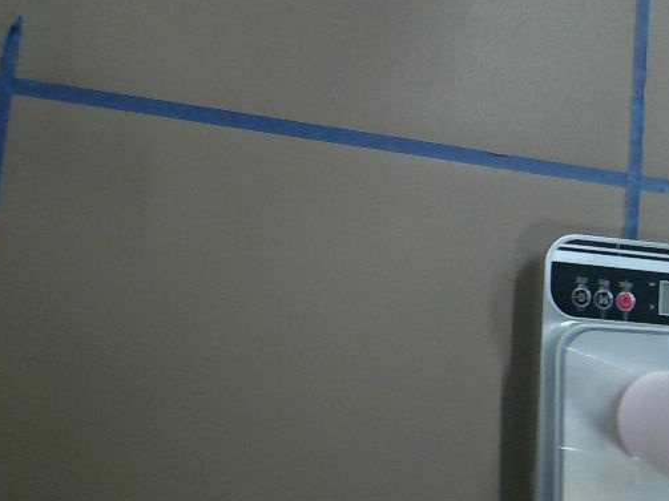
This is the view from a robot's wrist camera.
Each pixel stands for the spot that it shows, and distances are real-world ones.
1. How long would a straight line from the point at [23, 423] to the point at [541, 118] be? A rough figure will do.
371 millimeters
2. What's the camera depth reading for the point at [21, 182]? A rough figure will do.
356 millimeters
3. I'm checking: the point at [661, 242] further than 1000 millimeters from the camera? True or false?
False
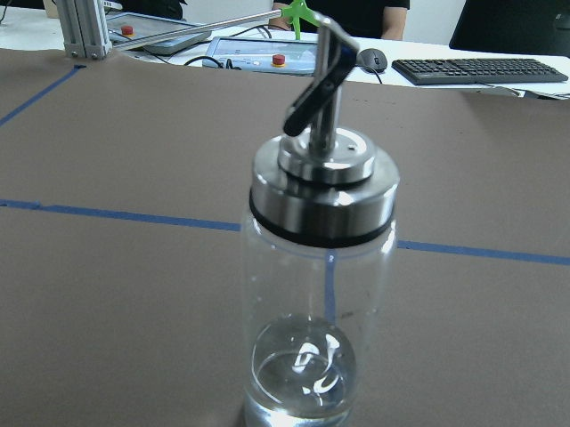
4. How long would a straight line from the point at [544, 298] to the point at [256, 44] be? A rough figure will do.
942 millimeters
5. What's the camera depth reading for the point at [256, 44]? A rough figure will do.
1070 millimeters
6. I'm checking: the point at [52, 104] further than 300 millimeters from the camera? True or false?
True
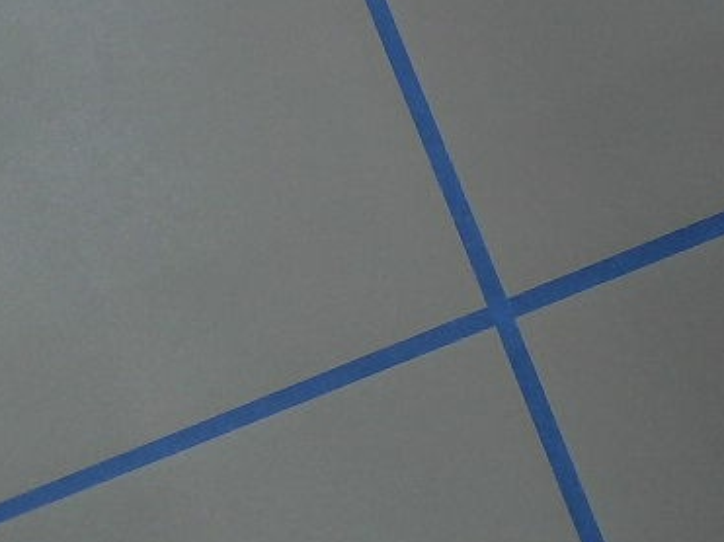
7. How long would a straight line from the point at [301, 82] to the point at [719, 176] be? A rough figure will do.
211 millimeters
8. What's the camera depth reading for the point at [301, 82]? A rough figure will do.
466 millimeters
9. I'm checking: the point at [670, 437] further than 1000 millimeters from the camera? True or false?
False
